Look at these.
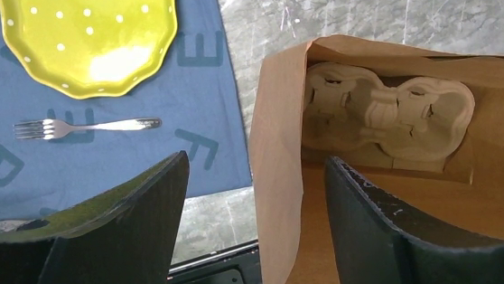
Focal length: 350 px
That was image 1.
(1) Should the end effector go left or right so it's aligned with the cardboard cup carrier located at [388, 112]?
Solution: right
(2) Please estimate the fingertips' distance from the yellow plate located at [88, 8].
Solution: roughly 36.3 cm
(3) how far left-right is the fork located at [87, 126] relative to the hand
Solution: 21.8 cm to the left
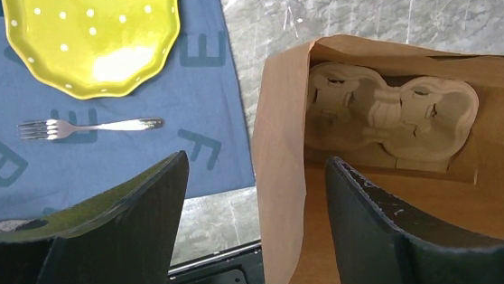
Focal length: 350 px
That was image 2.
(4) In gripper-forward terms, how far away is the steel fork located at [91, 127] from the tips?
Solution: roughly 18.0 cm
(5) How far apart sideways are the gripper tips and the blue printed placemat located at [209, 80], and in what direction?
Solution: 7.1 cm to the left
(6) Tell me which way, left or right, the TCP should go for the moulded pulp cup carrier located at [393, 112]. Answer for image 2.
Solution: right
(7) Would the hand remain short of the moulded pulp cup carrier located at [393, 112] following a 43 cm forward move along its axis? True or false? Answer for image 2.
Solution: false
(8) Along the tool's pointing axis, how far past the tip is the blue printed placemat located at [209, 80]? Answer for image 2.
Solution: roughly 22.9 cm
